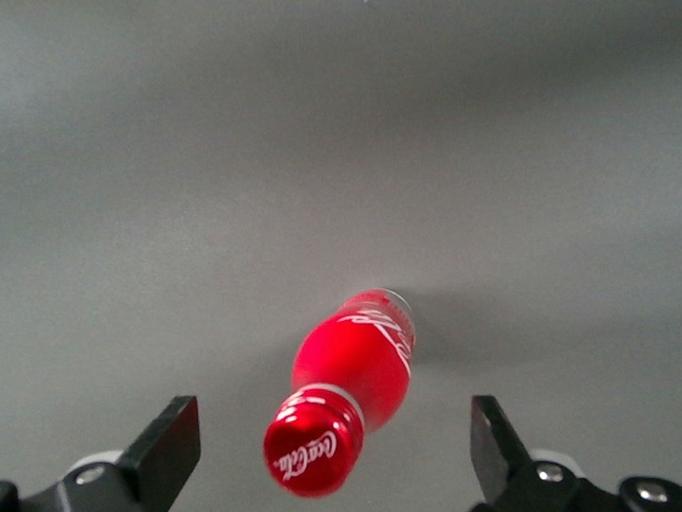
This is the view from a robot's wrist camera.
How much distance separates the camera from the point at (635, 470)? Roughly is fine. The point at (635, 470) is at a depth of 30 cm.
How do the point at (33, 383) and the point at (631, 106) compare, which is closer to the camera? In the depth comparison of the point at (33, 383) and the point at (631, 106), the closer one is the point at (631, 106).
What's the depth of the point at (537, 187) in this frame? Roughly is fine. The point at (537, 187) is at a depth of 31 cm.
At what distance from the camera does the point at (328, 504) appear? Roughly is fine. The distance from the camera to the point at (328, 504) is 33 cm.
